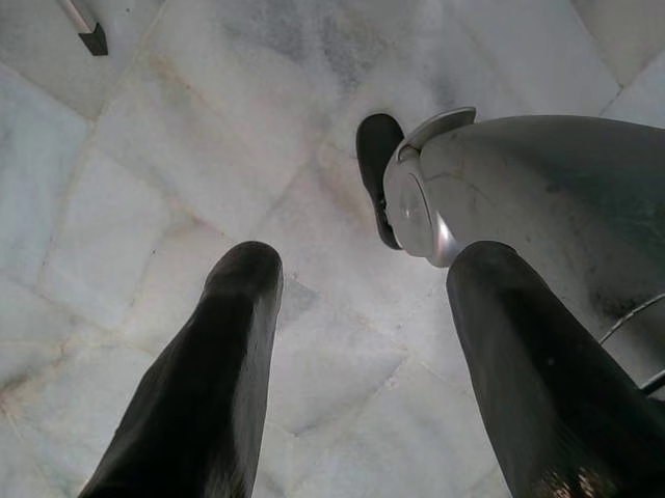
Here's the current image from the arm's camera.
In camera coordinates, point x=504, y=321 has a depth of 7.4 cm.
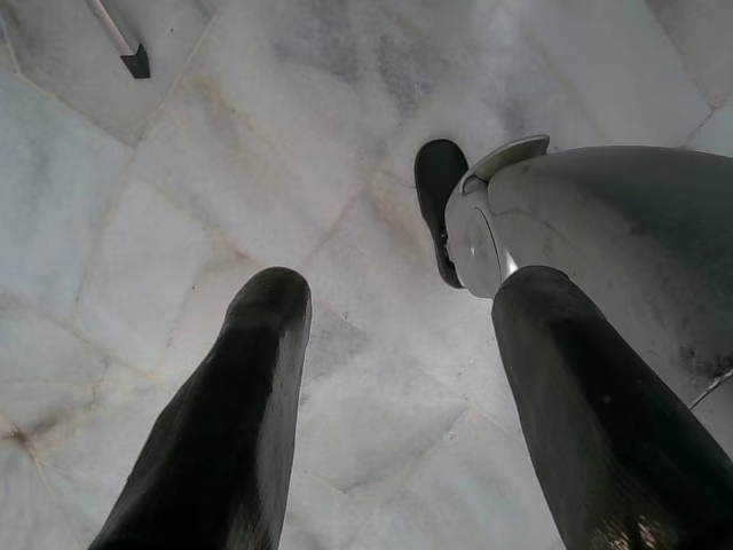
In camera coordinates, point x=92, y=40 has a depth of 54.7 cm.
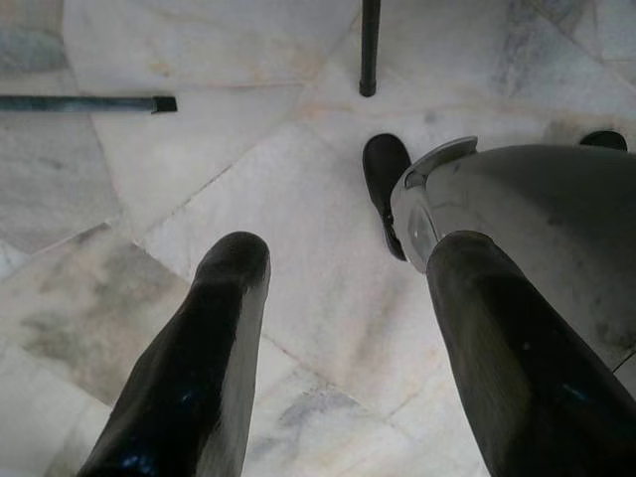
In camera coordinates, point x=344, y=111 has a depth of 57.4 cm.
